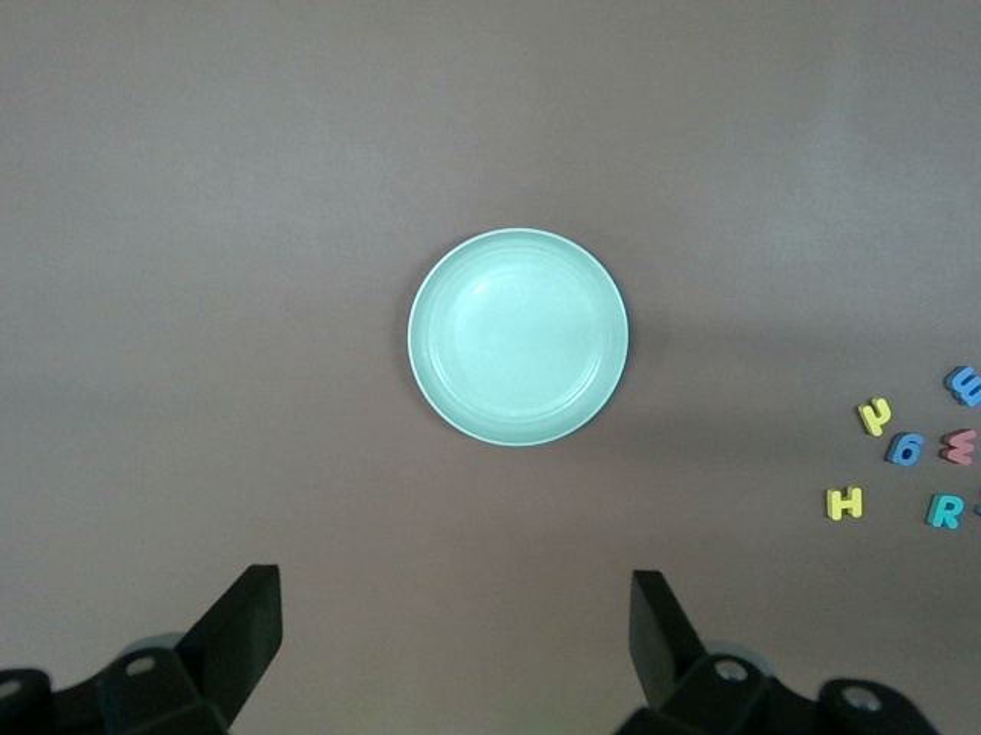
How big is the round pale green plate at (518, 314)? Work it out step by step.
Actual size: about 19.9 cm
Edge pixels: (408, 336), (627, 336)
Size in pixels = 627 - 408 = 219 px
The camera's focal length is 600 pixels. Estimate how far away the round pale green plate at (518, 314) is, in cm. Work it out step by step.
Distance from the camera = focal length * actual size / size in pixels = 600 * 19.9 / 219 = 54.5 cm
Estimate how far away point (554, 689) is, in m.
0.636
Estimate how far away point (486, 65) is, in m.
0.519
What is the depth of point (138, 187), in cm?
53.9
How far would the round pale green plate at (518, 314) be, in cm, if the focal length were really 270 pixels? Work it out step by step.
Distance from the camera = focal length * actual size / size in pixels = 270 * 19.9 / 219 = 24.5 cm
